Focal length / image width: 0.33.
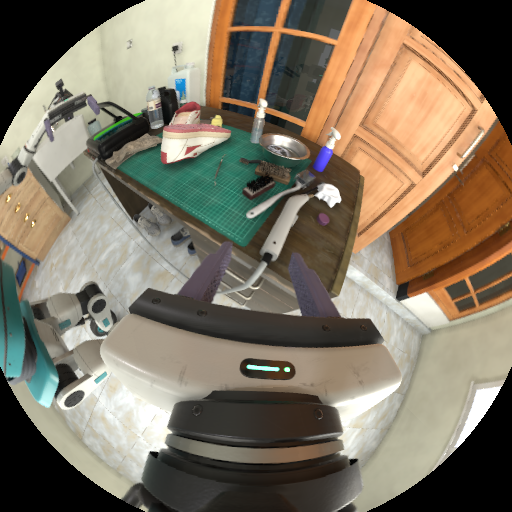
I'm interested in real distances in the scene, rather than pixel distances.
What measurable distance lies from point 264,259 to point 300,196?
0.650 ft

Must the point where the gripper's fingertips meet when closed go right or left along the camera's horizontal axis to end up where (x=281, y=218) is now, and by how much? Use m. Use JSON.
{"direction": "right", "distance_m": 0.047}

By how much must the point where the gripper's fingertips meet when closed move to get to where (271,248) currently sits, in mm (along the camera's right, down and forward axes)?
(22, -14, 100)

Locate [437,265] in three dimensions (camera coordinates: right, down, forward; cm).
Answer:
(127.7, 6.7, 68.0)

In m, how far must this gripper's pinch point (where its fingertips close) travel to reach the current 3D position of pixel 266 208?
0.205

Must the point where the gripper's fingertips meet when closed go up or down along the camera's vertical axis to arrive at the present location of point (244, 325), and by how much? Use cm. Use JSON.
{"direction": "down", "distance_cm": 2.9}

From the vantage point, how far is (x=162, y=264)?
0.999 m

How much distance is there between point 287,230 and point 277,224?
0.024 m

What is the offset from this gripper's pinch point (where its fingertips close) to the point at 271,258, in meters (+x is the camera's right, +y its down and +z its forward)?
(0.023, 0.005, 0.106)

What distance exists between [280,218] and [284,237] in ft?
0.150

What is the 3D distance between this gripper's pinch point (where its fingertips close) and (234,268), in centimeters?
28.8

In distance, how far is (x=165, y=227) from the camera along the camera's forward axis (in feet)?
3.642

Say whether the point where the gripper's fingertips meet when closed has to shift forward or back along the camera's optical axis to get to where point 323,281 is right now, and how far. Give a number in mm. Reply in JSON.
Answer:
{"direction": "forward", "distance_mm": 130}

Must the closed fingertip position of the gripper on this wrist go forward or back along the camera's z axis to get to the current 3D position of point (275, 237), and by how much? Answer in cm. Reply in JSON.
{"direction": "forward", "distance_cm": 11.1}

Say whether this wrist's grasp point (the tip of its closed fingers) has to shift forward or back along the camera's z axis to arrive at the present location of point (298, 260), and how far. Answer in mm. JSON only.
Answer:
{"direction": "back", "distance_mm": 28}

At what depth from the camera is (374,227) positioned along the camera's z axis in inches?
33.25

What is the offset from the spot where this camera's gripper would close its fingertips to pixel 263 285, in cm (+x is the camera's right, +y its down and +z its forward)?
(1.5, 8.3, 25.8)

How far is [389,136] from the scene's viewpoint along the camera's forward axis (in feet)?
1.418

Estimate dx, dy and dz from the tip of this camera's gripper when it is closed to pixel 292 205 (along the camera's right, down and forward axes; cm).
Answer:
(7.7, -11.5, 15.6)

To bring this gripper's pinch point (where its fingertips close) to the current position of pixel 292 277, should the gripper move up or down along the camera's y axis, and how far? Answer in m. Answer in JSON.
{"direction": "down", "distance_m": 0.024}
